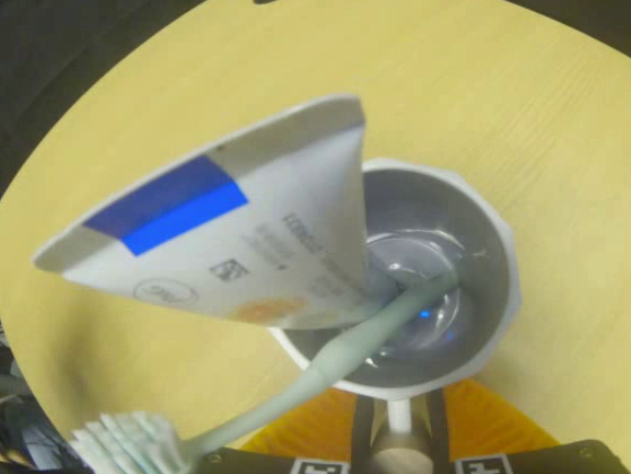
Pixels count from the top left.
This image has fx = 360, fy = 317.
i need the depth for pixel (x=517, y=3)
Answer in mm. 292 millimeters.
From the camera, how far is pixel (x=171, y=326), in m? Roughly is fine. 0.25 meters.
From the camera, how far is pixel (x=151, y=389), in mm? 242 millimeters.
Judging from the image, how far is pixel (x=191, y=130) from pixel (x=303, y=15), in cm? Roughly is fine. 21 centimeters.
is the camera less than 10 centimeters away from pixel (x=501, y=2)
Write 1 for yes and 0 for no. 0
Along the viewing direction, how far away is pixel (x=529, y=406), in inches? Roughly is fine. 6 inches.
